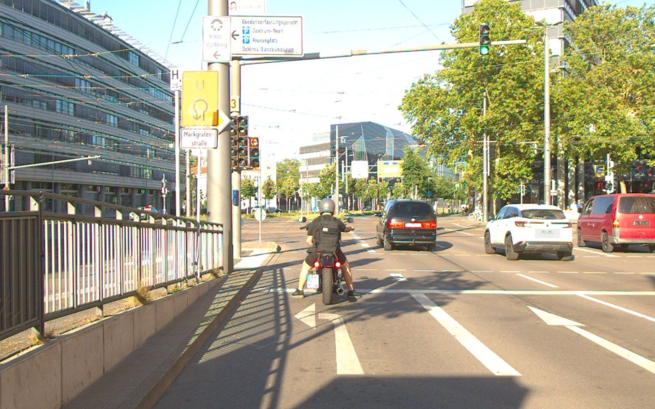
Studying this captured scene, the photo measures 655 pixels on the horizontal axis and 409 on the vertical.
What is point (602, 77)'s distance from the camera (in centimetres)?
7259

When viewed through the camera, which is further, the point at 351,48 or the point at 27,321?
the point at 351,48

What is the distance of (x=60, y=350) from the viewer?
16.2ft

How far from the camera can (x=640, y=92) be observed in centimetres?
6933

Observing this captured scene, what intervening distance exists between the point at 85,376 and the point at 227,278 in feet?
27.4

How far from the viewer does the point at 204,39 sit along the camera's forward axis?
15224 millimetres

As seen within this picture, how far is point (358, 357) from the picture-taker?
745cm

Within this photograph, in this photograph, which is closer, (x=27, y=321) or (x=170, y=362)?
(x=27, y=321)

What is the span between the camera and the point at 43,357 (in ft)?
15.1

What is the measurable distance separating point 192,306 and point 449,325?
3424mm

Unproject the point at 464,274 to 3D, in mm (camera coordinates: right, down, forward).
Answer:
(3038, 1484, 16392)

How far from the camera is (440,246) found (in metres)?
26.9

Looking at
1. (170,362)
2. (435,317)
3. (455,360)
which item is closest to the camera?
(170,362)

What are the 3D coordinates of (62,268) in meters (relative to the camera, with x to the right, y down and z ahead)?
(-1.93, 0.44, 5.38)

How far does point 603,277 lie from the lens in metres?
16.1

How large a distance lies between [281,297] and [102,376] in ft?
20.7

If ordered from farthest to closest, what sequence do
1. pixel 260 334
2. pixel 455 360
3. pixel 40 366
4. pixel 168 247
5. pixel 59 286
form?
pixel 168 247 > pixel 260 334 > pixel 455 360 > pixel 59 286 > pixel 40 366

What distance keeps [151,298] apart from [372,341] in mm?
2487

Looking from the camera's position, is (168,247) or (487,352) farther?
(168,247)

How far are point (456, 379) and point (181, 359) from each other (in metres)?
2.47

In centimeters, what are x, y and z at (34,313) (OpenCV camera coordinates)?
(-191, 68, 484)

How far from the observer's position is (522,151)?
76.1 metres

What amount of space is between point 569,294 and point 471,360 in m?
6.17
